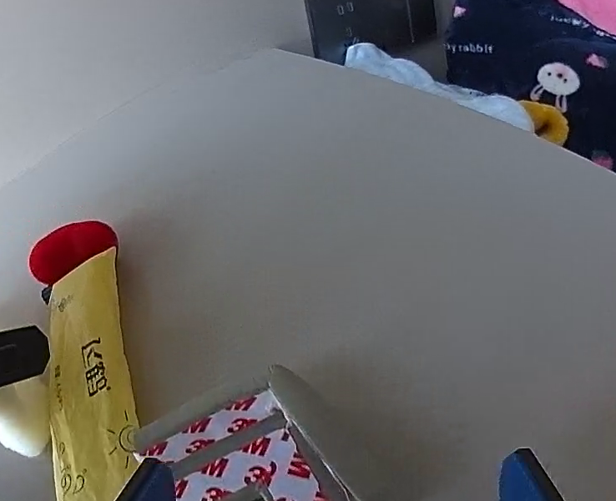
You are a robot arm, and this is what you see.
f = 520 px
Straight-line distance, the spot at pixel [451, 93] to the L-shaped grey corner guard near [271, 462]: 38.1 centimetres.
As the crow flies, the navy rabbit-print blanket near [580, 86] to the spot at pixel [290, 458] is 40.3 centimetres.
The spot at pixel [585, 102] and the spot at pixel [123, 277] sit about 38.4 centimetres from each other.
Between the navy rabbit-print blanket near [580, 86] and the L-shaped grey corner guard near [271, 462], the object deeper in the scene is the navy rabbit-print blanket.
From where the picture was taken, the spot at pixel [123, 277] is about 24.7 centimetres away.
